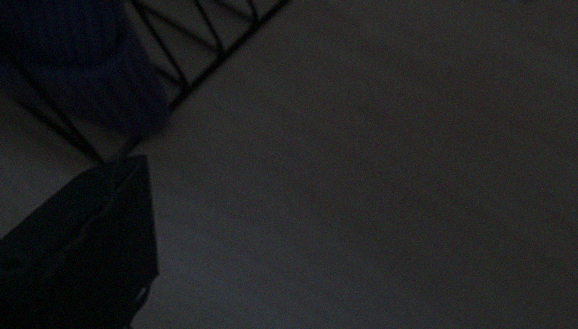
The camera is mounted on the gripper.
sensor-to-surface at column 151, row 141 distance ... 286 millimetres
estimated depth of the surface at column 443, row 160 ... 276 millimetres
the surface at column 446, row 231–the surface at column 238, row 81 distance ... 142 millimetres
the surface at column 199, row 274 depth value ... 250 millimetres
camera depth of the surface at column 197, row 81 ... 302 millimetres
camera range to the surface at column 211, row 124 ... 291 millimetres
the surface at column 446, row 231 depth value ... 257 millimetres
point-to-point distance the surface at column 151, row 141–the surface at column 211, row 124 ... 33 millimetres
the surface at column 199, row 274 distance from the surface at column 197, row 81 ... 112 millimetres
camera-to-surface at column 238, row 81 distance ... 305 millimetres
